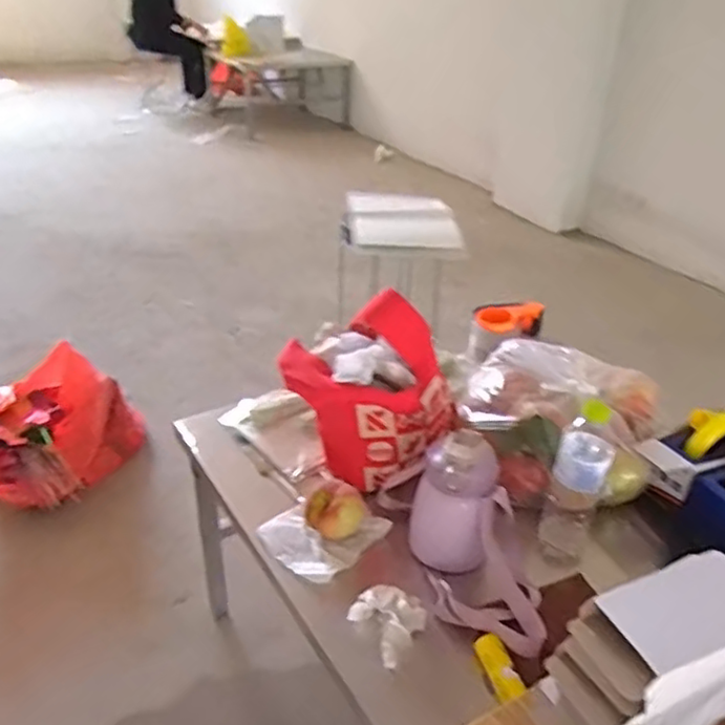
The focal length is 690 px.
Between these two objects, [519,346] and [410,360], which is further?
[519,346]

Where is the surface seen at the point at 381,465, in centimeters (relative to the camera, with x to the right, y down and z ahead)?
(2.7, 14.9, 98.9)

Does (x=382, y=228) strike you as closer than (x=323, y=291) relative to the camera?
Yes

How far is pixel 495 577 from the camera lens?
33.86 inches

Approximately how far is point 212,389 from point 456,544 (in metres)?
1.538

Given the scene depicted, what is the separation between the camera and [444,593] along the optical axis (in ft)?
2.709

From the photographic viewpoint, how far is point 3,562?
4.763 ft

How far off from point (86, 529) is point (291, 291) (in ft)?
4.079

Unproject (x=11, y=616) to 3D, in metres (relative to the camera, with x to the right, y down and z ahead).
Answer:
(-0.671, 0.485, 1.311)

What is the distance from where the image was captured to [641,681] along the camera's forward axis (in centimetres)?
55.8

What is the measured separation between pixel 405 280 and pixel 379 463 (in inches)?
41.77

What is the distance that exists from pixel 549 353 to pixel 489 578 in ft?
1.247

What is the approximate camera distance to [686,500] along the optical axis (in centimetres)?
94.8

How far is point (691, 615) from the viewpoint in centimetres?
59.2

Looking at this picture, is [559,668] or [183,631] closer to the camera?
[559,668]

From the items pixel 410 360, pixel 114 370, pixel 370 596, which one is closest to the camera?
pixel 370 596

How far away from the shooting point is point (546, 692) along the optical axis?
2.175ft

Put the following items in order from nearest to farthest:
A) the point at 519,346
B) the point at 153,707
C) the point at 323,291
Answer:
the point at 519,346 → the point at 153,707 → the point at 323,291

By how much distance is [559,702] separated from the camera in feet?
2.135

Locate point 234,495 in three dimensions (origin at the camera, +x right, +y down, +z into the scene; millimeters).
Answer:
(-220, 229, 1179)

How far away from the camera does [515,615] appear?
0.794 m

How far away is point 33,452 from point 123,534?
0.462 m

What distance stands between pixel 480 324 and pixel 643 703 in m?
0.910
